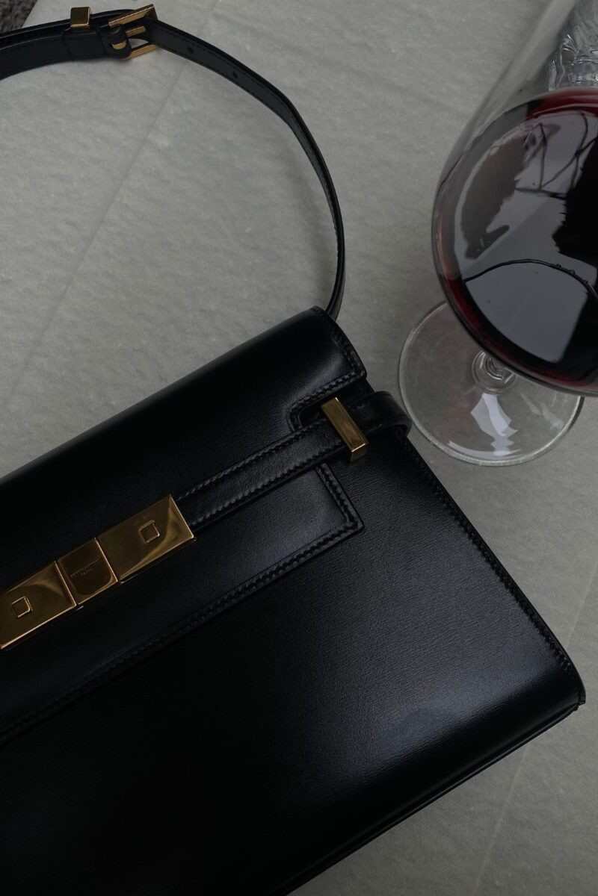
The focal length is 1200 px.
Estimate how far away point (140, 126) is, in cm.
55.0
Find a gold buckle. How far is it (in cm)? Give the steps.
Position in the image: (346, 427)
Endpoints: (329, 399), (362, 456)
Apparent size = √((362 - 329)² + (456 - 399)²) = 66 px
Actual size ≈ 2.4 cm
Distance = focal length × actual size / apparent size = 1200 × 2.4 / 66 = 43.6 cm
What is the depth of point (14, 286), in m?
0.53
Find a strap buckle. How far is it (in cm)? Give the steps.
Position in the image: (119, 22)
Endpoints: (71, 16), (157, 46)
Apparent size = √((157 - 71)² + (46 - 16)²) = 91 px
Actual size ≈ 4.1 cm
Distance = focal length × actual size / apparent size = 1200 × 4.1 / 91 = 54.1 cm
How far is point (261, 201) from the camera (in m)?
0.54
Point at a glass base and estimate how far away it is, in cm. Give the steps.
Position in the image: (476, 397)
Endpoints: (403, 349), (552, 445)
Apparent size = √((552 - 403)² + (445 - 349)²) = 177 px
Actual size ≈ 7.7 cm
Distance = focal length × actual size / apparent size = 1200 × 7.7 / 177 = 52.2 cm
